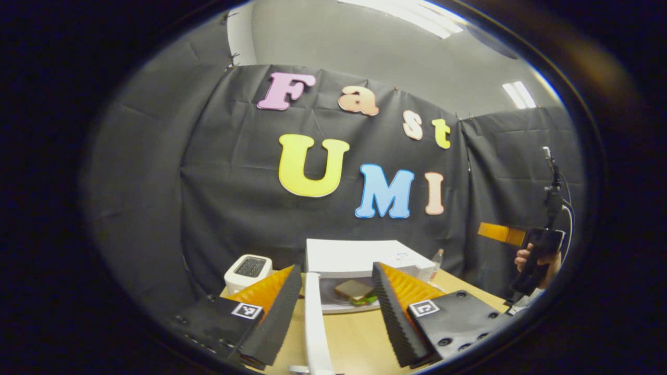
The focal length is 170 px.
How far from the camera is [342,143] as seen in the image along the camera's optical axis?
0.861m

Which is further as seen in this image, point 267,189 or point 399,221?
point 399,221

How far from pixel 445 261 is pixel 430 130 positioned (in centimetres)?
113.0

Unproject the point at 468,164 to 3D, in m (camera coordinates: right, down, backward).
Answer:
(1.126, -0.244, -1.037)

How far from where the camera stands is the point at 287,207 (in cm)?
75.6

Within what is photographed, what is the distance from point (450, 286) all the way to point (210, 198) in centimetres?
135.9

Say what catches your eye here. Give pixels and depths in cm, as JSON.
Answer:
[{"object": "white toaster", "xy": [248, 267], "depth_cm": 46.2}, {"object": "sandwich", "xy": [356, 291], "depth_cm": 54.8}, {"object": "white microwave", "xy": [359, 254], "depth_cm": 53.0}]

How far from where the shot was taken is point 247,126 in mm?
716

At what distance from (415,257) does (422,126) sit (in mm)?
1021

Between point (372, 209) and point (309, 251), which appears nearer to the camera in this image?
point (309, 251)

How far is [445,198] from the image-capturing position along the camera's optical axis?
1.025m

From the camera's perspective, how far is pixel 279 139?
2.526 ft

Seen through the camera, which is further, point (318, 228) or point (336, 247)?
point (318, 228)

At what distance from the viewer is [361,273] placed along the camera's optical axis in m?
0.425

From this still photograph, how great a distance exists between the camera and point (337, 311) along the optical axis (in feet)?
1.506

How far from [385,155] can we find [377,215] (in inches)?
15.74

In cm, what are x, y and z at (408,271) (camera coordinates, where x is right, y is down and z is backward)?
(26.0, 31.7, -47.2)

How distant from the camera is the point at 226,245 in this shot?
65.4 centimetres
